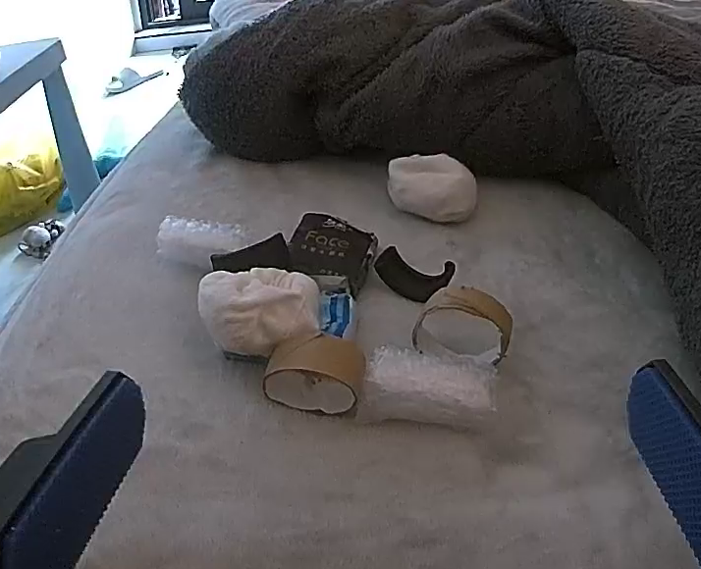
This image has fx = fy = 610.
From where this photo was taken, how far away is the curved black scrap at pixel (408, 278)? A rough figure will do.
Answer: roughly 38 cm
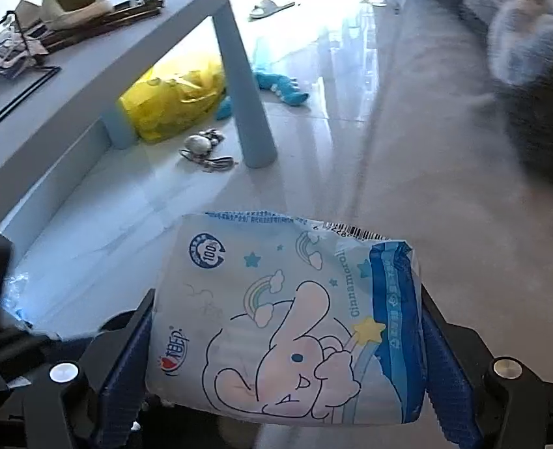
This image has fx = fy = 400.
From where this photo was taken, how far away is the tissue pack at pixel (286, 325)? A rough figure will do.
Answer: roughly 10 cm
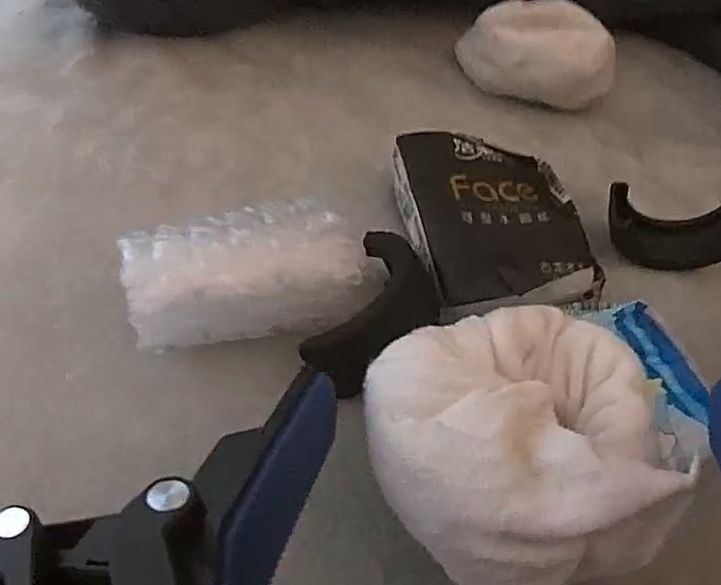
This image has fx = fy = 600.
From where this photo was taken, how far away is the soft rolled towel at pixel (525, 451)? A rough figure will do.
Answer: roughly 10 cm
